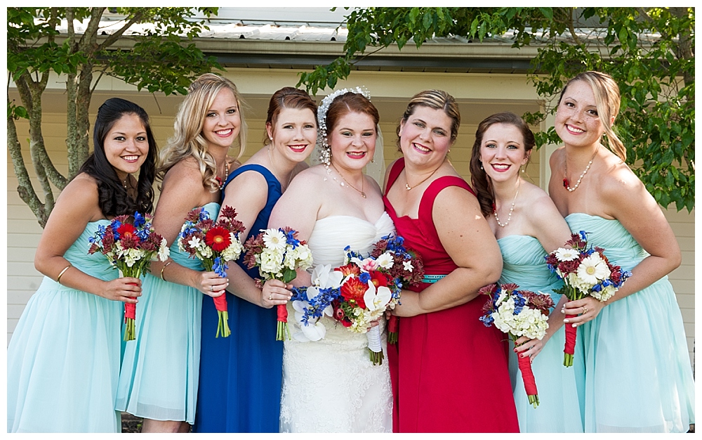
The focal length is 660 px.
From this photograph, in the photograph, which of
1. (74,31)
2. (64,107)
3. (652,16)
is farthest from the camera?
(64,107)

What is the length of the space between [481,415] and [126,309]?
216 centimetres

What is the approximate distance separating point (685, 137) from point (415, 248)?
2.52 metres

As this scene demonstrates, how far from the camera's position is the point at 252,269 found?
416 centimetres

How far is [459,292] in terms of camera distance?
154 inches

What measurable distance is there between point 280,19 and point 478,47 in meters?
3.08

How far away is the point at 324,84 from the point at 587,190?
2.46m

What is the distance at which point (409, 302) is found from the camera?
401 centimetres

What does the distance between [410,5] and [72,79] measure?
10.7 feet

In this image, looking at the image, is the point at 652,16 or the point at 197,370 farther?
the point at 652,16

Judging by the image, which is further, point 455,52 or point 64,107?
point 64,107

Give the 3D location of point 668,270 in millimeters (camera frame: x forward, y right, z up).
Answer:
(3918, 1878, -301)

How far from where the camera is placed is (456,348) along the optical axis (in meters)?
4.00

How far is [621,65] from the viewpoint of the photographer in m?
5.50

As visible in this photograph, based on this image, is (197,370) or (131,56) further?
(131,56)

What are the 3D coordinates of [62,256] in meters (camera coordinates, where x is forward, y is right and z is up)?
(3.89, -1.69, -0.21)

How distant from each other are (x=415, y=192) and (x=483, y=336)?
971mm

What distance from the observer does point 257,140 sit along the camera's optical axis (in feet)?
32.5

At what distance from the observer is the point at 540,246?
155 inches

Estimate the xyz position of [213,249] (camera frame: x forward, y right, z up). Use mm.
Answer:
(3600, -745, -162)

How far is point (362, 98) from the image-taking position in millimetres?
4176

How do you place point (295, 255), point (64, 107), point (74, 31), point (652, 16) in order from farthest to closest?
point (64, 107), point (74, 31), point (652, 16), point (295, 255)

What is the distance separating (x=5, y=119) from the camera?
4535 millimetres
